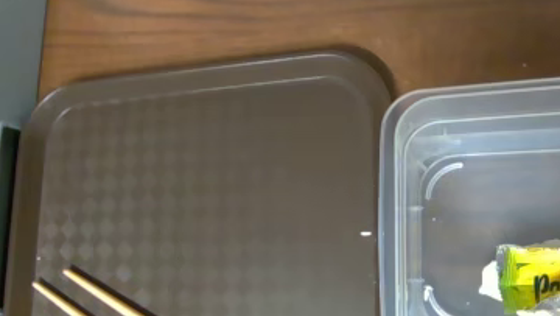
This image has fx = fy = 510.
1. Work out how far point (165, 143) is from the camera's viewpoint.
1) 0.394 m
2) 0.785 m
1) 0.394 m
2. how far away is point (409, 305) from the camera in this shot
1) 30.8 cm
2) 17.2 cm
1) 30.8 cm
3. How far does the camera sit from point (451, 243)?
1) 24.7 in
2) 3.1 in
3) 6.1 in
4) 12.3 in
4) 12.3 in
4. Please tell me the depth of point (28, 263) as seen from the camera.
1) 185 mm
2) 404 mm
2) 404 mm
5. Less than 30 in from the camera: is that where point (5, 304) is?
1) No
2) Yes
2) Yes
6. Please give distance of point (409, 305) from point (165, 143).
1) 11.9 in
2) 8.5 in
2) 8.5 in
